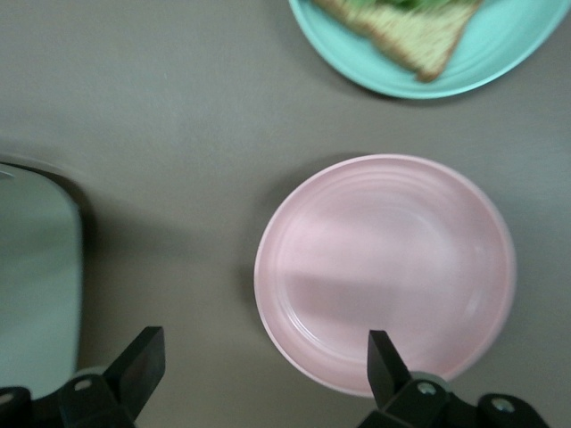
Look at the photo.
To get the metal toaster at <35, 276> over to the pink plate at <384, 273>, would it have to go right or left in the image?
right
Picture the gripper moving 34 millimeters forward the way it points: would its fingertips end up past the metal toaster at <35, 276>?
no
